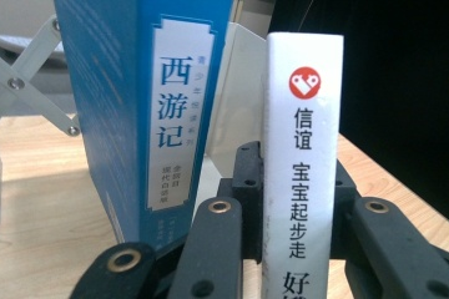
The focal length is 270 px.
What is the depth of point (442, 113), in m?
0.774
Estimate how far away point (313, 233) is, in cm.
7.4
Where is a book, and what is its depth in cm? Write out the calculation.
Position in the image: (304, 55)
Opposite edges: (265, 165), (334, 167)
Apparent size = sqrt((334 - 265)**2 + (167 - 165)**2) = 69 px
Real size ~ 1.8 cm
Distance from the camera = focal length * real size / apparent size = 270 * 1.8 / 69 = 7.0 cm
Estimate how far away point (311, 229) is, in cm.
7.4
